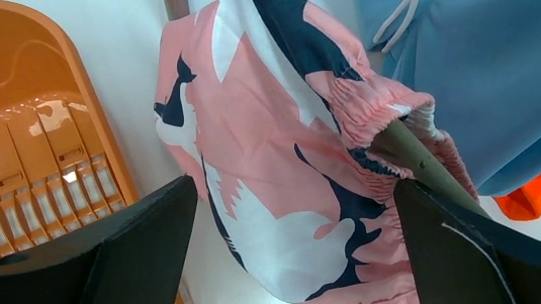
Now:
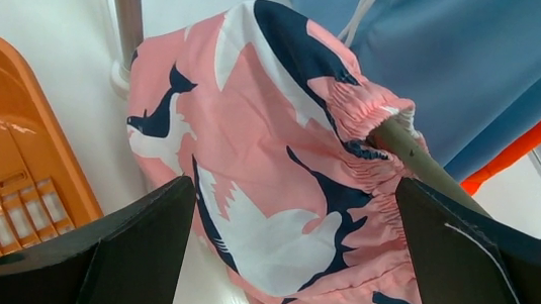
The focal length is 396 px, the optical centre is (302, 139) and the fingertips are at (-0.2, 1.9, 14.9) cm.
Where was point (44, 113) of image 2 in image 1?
[87, 94]
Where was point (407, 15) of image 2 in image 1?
out of view
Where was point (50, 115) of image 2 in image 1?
[91, 96]
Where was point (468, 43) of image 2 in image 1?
out of view
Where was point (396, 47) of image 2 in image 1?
[463, 21]
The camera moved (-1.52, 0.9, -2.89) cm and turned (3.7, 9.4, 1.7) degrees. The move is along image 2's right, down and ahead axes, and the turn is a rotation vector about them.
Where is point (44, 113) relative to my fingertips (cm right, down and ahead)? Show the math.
Same point in image 1: (87, 94)
Lens distortion: small
Corrected for the turn = (87, 94) rotated by (-3.7, -9.4, -1.7) degrees = (-6, 124)
Disparity in x = -6 - 44 = -50 px
Pixels from centre = -6 - 302 = -308 px
Depth = (focal length * move right - pixels from centre * move ahead) / disparity = (396 * (-1.52) - (-308) * (-2.89)) / (-50) = (-601.92 - 890.12) / (-50) = -1492.04 / (-50) = 29.8 cm
Right of the camera: about -19.7 cm
Down from the camera: about -1.9 cm
From the fingertips = (right, down, depth) - fingertips = (-19.7, -1.9, 29.8) - (-0.2, 1.9, 14.9) = (-19.5, -3.8, 14.9) cm
Is that point where the fingertips would close? no
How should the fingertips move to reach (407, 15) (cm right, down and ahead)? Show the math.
Same point in image 1: out of view, so can't triangulate
Estimated depth: about 35.3 cm
Right of the camera = (x - centre x) * depth / focal length = (407 - 302) * 35.3 / 396 = 9.4 cm
Down from the camera = (y - centre y) * depth / focal length = (15 - 139) * 35.3 / 396 = -11.1 cm
From the fingertips = (right, down, depth) - fingertips = (9.4, -11.1, 35.3) - (-0.2, 1.9, 14.9) = (9.6, -13.0, 20.4) cm
Is that point where the fingertips would close? no
